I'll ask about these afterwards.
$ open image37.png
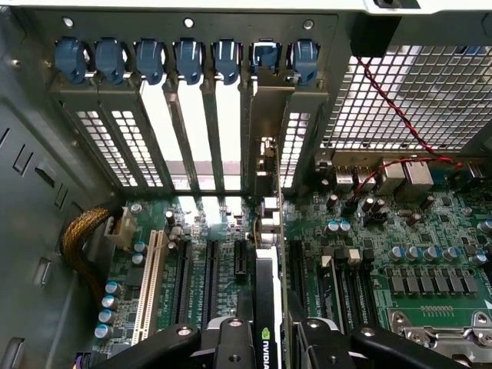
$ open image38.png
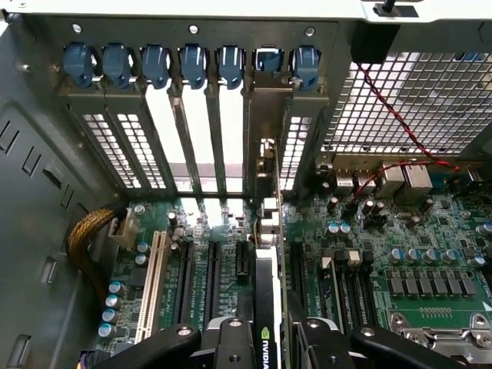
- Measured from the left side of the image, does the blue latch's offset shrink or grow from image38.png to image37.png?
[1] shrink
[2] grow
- 1
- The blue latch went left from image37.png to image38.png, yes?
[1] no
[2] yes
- 1
